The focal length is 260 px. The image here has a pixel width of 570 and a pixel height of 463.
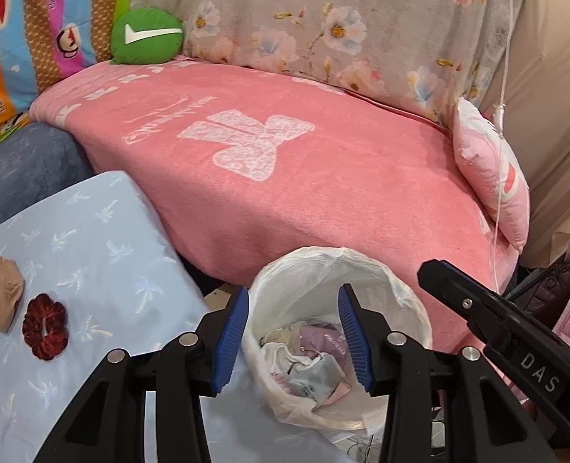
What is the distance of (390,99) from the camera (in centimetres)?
76.6

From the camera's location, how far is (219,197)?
0.391m

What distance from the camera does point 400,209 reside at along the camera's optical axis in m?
0.422

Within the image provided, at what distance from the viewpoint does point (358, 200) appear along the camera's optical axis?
41.7 centimetres

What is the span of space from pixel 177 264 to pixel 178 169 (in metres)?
0.166

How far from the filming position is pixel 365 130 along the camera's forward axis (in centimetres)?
60.6

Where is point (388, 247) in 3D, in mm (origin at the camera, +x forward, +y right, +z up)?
(355, 152, -25)

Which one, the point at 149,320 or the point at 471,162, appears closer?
the point at 149,320

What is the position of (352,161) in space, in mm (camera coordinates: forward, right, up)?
(494, 136, 142)

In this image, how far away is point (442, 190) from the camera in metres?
0.489

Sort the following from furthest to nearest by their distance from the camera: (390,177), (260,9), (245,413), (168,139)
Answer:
1. (260,9)
2. (390,177)
3. (168,139)
4. (245,413)

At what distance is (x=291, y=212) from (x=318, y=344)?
25.0 centimetres

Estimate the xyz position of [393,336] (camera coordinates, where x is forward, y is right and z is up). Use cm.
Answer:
(7.8, 3.7, -3.6)

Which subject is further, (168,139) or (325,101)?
(325,101)

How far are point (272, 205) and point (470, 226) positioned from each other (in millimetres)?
410

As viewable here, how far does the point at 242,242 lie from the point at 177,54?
1.082 metres

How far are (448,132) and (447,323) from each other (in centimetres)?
71.1

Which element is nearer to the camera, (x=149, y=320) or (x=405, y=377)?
(x=405, y=377)

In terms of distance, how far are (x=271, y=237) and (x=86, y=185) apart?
1.226ft

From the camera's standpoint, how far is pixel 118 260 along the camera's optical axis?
30.1 cm

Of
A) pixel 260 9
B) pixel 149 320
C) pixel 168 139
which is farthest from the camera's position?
pixel 260 9

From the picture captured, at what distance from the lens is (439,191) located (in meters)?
0.485

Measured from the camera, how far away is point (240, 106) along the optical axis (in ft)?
1.898
